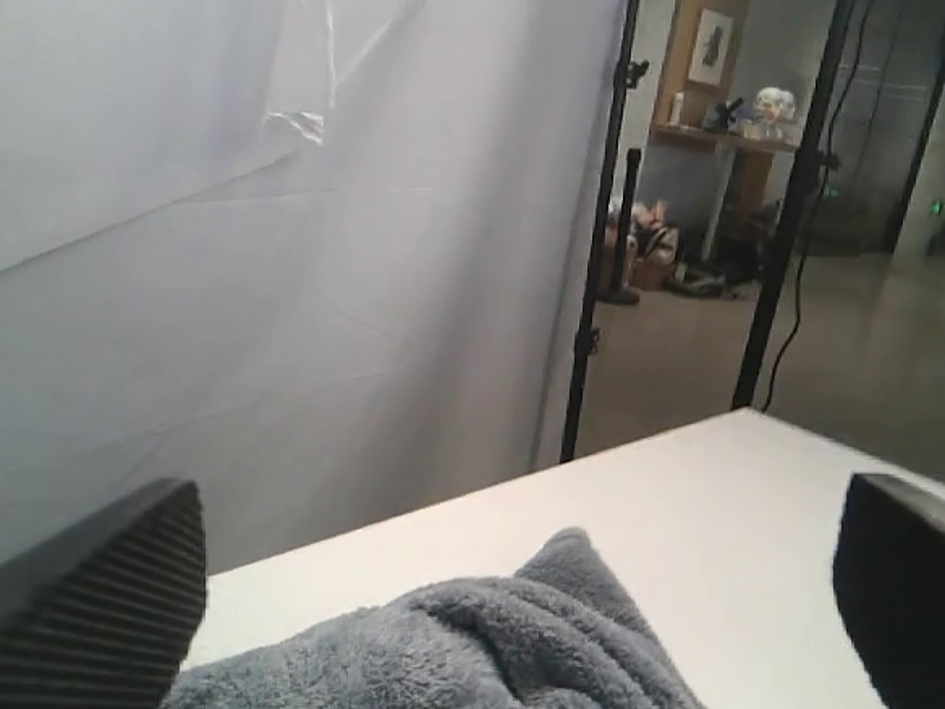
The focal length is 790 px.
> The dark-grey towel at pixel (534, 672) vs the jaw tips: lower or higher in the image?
In the image, the dark-grey towel at pixel (534, 672) appears lower than the jaw tips.
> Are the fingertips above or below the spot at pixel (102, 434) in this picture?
The fingertips appear below the spot at pixel (102, 434) in the picture.
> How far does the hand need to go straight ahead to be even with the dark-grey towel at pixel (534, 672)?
Around 4.9 inches to go.
